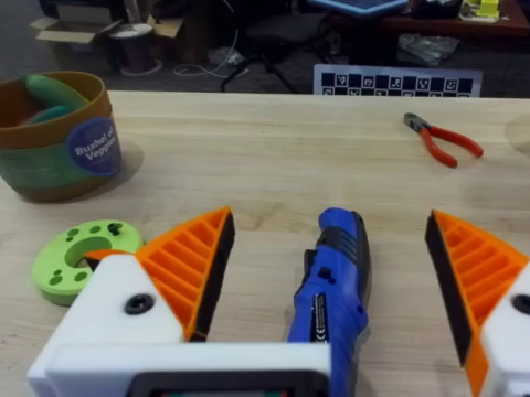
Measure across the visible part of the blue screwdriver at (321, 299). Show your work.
True span: about 5.4 cm
Edge pixels: (293, 296), (366, 306)
Span in pixels = sqrt((366 - 293)^2 + (306 - 296)^2) = 74 px
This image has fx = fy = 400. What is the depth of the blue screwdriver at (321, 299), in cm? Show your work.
Depth = focal length * true span / span in pixels = 400 * 5.4 / 74 = 29.2 cm
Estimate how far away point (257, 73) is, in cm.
297.7
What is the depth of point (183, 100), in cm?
63.3
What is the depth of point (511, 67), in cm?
299.0
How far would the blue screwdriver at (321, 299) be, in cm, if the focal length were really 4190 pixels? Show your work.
Depth = focal length * true span / span in pixels = 4190 * 5.4 / 74 = 305.8 cm
